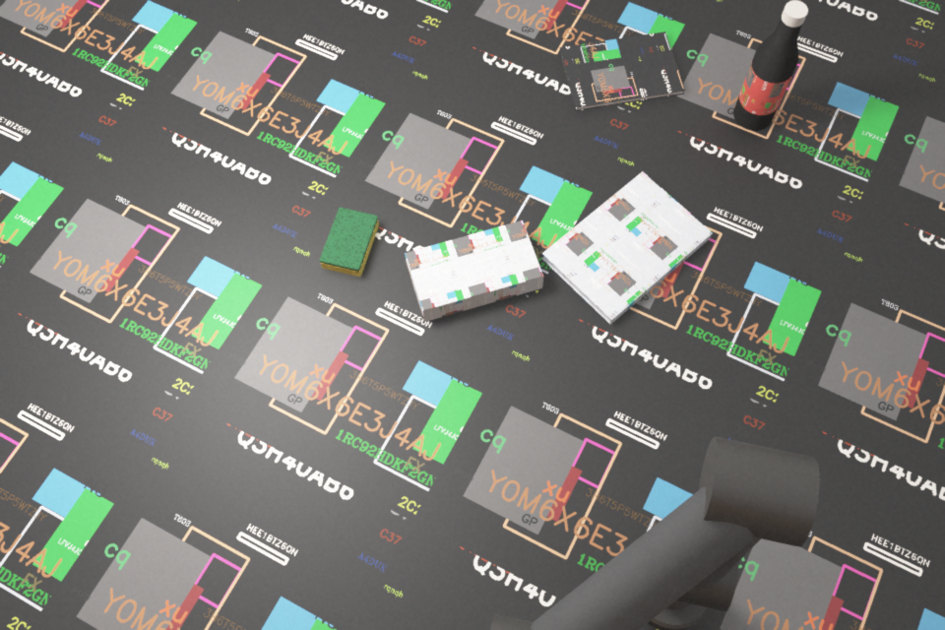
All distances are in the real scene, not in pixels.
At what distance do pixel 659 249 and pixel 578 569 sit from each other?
46.1 cm

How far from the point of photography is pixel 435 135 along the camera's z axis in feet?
4.852

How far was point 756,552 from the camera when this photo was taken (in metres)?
1.214

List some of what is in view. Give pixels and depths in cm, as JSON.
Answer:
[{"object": "bottle", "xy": [771, 71], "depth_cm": 134.7}, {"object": "box", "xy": [473, 271], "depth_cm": 133.9}]

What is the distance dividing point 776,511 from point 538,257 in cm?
67.4

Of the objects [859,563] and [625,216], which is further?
[625,216]

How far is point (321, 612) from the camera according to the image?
119.3cm

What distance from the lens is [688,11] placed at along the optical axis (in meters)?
1.569

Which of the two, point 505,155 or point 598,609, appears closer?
point 598,609

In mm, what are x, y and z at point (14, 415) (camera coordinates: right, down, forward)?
(-617, 136, 1305)

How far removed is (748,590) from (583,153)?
0.664 metres

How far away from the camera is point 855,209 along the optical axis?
1.413m

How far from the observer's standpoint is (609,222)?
1392mm

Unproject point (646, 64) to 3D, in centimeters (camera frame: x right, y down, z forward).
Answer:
(27.2, -39.2, 151.6)

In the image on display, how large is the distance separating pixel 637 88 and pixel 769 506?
2.881 feet

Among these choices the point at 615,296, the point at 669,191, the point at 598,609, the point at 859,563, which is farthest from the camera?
the point at 669,191

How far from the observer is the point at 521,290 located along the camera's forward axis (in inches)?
53.35

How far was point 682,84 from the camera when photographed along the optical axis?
4.918ft
